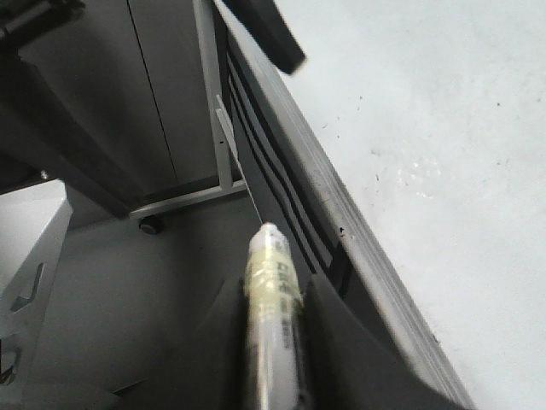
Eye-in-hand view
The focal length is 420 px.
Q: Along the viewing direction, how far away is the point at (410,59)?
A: 10.3 inches
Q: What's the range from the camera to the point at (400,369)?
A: 2.8 inches
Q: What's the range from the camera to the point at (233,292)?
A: 4.0 inches
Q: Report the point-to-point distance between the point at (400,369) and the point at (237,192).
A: 50.9 inches
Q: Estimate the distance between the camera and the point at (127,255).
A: 49.4 inches
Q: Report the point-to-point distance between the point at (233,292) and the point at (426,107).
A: 7.5 inches
